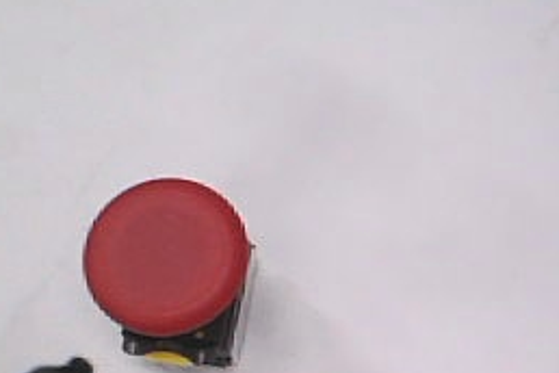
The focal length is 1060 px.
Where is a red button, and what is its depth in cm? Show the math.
Position in the image: (170, 243)
Edge pixels: (92, 294), (239, 220)
Size in pixels = √((239 - 92)² + (294 - 220)²) = 165 px
Actual size ≈ 3.8 cm
Depth = focal length · actual size / size in pixels = 1060 · 3.8 / 165 = 24.4 cm
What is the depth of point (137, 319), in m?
0.25
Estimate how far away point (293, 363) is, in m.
0.32
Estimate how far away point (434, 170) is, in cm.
34.4
